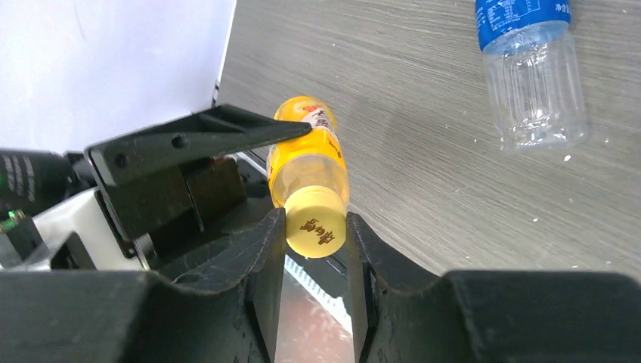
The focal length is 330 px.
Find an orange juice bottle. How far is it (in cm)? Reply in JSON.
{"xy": [305, 162], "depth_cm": 18.3}
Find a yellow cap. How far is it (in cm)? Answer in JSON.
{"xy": [314, 206], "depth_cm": 14.4}
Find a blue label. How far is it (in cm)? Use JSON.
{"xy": [503, 15], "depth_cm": 26.4}
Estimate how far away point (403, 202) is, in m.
0.401
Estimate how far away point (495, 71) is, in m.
0.322
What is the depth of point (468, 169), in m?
0.347
